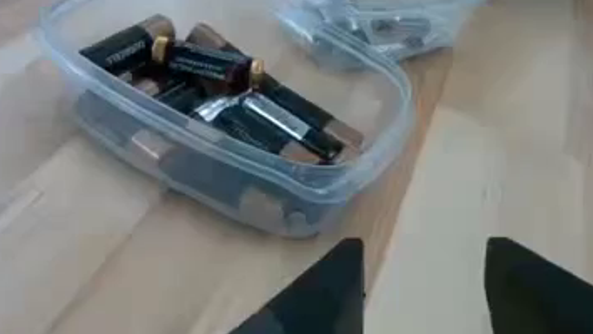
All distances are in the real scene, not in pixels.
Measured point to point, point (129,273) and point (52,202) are 0.04 metres apart.
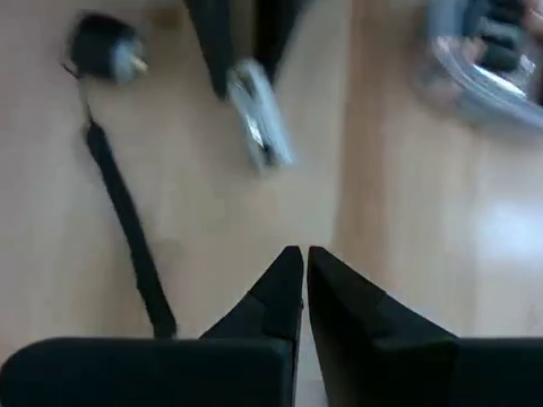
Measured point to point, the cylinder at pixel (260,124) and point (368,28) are 0.09 metres apart.
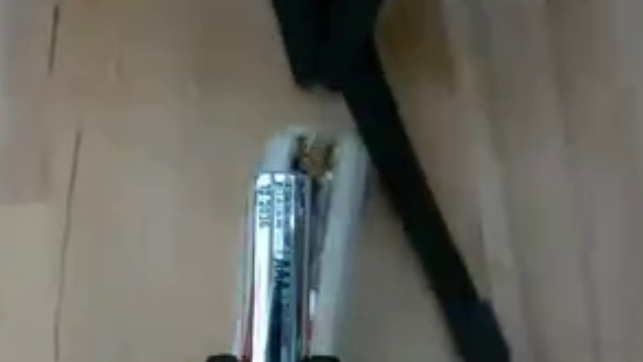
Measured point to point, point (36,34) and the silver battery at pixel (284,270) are 0.10 metres apart.
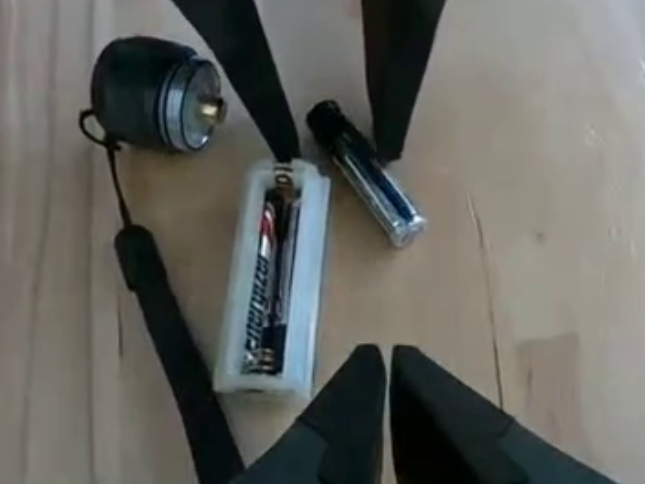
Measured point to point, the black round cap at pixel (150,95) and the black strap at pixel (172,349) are 0.06 metres apart.
